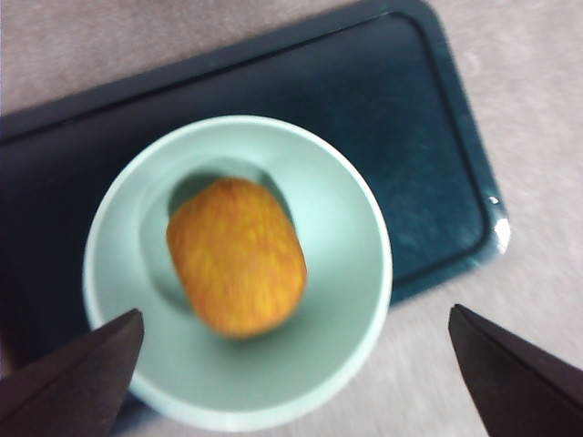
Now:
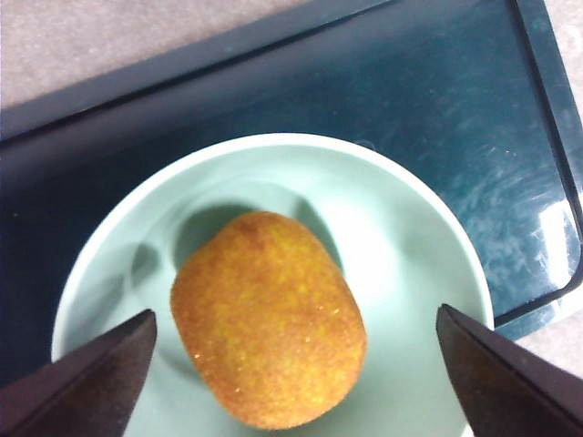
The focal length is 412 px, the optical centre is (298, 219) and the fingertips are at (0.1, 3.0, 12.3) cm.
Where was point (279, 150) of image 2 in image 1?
[247, 132]
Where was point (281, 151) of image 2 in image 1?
[251, 130]
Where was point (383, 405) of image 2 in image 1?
[316, 324]
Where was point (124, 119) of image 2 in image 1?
[132, 114]
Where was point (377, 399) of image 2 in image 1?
[312, 319]
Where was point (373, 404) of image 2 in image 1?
[308, 323]
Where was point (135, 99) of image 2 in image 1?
[141, 98]
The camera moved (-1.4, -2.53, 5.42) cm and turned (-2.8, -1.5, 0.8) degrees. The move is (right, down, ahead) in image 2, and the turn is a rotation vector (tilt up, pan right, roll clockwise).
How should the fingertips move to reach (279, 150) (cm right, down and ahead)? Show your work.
Match in image 1: (247, 132)
Lens distortion: small
Corrected for the turn = (247, 132) rotated by (2.8, 1.5, -0.8) degrees = (256, 112)
Parallax in y = 112 - 150 = -38 px
Pixels from centre = 112 - 219 = -107 px
Depth = (focal length * move down - pixels from centre * move ahead) / parallax = (412 * (-2.53) - (-107) * 5.42) / (-38) = (-1042.36 - (-579.94)) / (-38) = -462.42 / (-38) = 12.2 cm
Right of the camera = (x - centre x) * depth / focal length = (279 - 298) * 12.2 / 412 = -0.6 cm
Down from the camera = (y - centre y) * depth / focal length = (150 - 219) * 12.2 / 412 = -2.0 cm
From the fingertips = (right, down, depth) - fingertips = (-0.6, -2.0, 12.2) - (0.1, 3.0, 12.3) = (-0.7, -5.0, -0.1) cm
Would the fingertips close on that exact spot? no
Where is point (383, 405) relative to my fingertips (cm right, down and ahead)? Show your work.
Match in image 1: (316, 324)
Lens distortion: small
Corrected for the turn = (316, 324) rotated by (2.8, 1.5, -0.8) degrees = (328, 303)
Parallax in y = 303 - 405 = -102 px
Pixels from centre = 303 - 219 = 84 px
Depth = (focal length * move down - pixels from centre * move ahead) / parallax = (412 * (-2.53) - 84 * 5.42) / (-102) = (-1042.36 - 455.28) / (-102) = -1497.64 / (-102) = 14.7 cm
Right of the camera = (x - centre x) * depth / focal length = (383 - 298) * 14.7 / 412 = 3.0 cm
Down from the camera = (y - centre y) * depth / focal length = (405 - 219) * 14.7 / 412 = 6.6 cm
From the fingertips = (right, down, depth) - fingertips = (3.0, 6.6, 14.7) - (0.1, 3.0, 12.3) = (2.9, 3.6, 2.4) cm
Would the fingertips close on that exact spot? no
